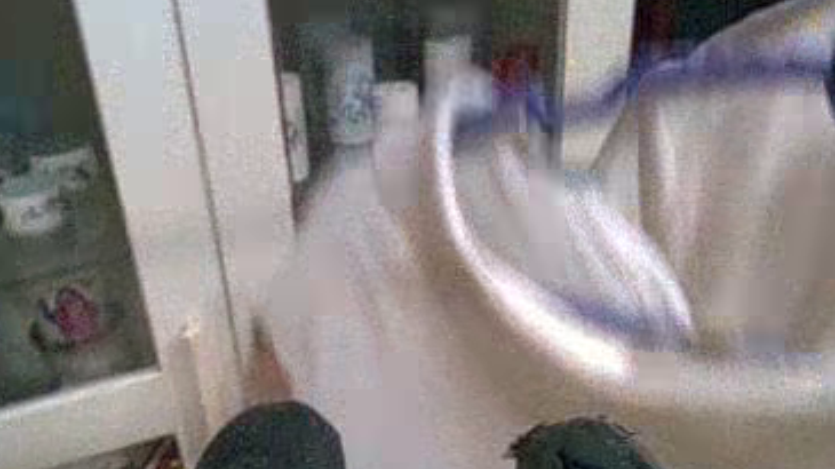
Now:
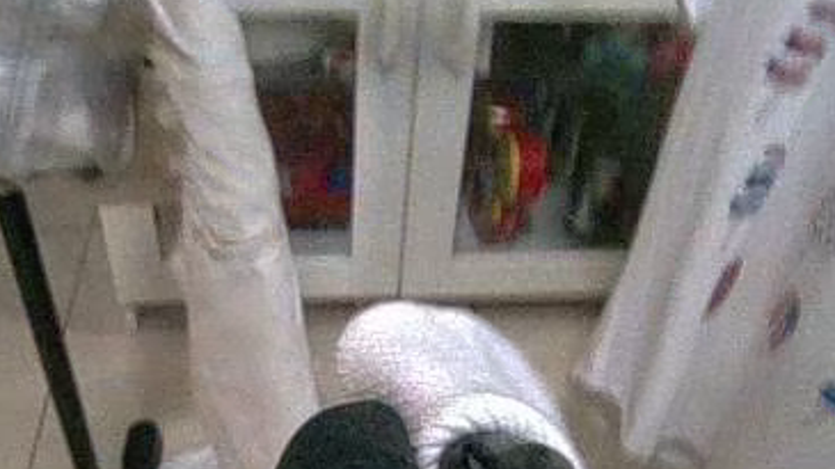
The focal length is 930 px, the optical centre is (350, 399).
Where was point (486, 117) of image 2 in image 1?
hidden
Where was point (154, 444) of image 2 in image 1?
out of view
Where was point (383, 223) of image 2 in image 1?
out of view
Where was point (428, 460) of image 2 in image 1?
moved
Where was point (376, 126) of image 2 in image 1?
out of view
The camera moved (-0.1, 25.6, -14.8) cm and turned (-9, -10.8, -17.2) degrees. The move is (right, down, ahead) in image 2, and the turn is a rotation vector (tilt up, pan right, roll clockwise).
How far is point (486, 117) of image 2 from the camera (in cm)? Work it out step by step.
Same point in image 1: hidden, so can't triangulate
Depth ≈ 110.4 cm
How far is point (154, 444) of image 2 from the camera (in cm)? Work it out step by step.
Same point in image 1: out of view, so can't triangulate
Depth ≈ 104.5 cm
